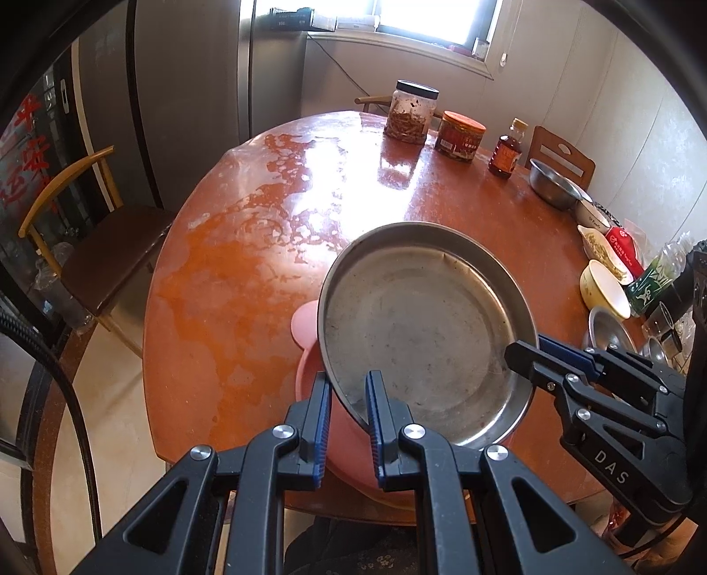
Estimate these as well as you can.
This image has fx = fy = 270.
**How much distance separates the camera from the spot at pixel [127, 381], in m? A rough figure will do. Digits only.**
0.79

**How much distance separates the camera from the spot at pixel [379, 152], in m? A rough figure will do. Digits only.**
0.45

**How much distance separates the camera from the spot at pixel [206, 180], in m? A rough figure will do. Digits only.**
0.33

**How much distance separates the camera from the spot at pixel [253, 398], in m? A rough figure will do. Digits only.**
0.18

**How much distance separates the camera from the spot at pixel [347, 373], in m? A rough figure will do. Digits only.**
0.13

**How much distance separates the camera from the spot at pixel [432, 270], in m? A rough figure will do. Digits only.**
0.17

